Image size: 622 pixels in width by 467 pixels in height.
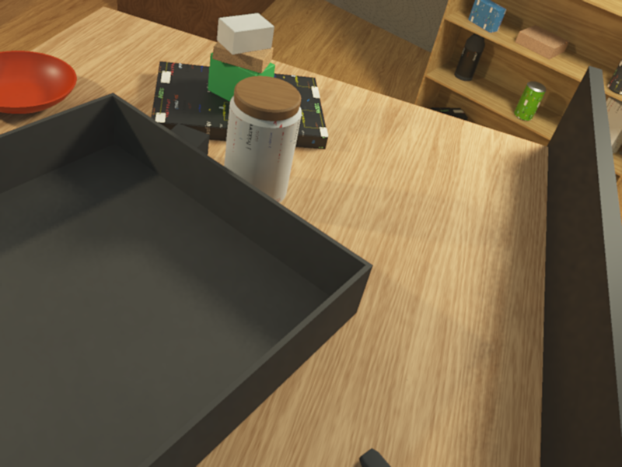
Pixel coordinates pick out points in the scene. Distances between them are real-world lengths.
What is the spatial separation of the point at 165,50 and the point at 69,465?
0.721 meters

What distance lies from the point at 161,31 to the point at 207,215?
48.6 centimetres

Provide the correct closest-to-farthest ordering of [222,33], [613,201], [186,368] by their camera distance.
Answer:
1. [186,368]
2. [613,201]
3. [222,33]

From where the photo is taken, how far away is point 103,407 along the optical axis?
20.93 inches

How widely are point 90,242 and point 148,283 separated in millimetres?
88

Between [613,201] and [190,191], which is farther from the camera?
[190,191]

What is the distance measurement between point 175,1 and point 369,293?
7.377 ft

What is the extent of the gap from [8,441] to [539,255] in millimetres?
636

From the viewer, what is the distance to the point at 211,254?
68.7 cm

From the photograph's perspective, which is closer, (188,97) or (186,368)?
(186,368)

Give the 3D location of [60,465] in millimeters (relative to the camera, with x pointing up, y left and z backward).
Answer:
(-186, 201, -489)

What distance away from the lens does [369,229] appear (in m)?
0.774

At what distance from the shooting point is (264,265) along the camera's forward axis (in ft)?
2.261

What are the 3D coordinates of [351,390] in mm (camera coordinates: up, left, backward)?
(-152, -40, -595)

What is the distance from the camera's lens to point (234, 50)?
82.9 centimetres

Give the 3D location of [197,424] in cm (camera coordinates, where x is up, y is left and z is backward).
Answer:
(-14.4, 8.6, -46.0)

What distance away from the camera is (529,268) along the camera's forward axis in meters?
0.772

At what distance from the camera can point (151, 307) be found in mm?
619

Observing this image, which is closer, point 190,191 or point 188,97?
point 190,191

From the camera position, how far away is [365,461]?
0.534 meters

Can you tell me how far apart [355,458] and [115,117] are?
506 mm

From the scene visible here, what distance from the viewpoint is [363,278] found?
61.2 centimetres

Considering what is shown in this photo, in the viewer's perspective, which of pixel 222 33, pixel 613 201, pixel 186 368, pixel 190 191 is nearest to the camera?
pixel 186 368
